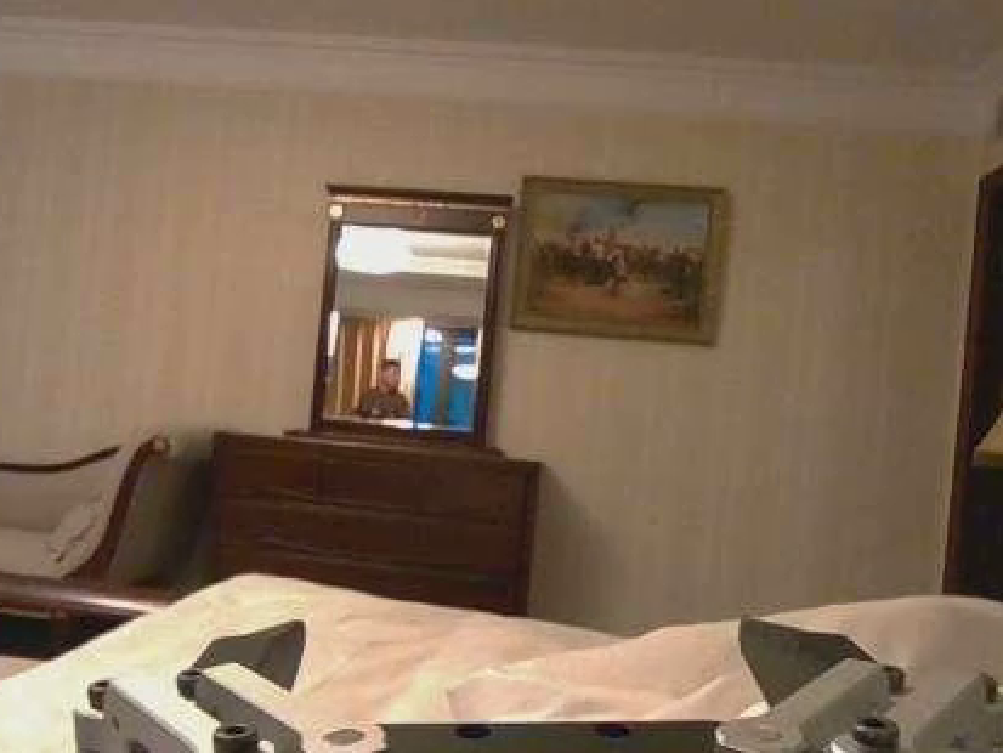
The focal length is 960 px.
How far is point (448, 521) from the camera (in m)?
3.215
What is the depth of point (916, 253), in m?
3.545
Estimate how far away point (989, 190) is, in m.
3.381
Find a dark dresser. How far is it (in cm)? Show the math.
Position in the image: (428, 523)
Edges: (211, 498), (532, 535)
Apparent span = √((532 - 211)² + (535 - 498)²) = 323 px
Actual span ≈ 110.6 cm
Distance from the camera = focal length · actual span / apparent span = 960 · 110.6 / 323 = 328.7 cm
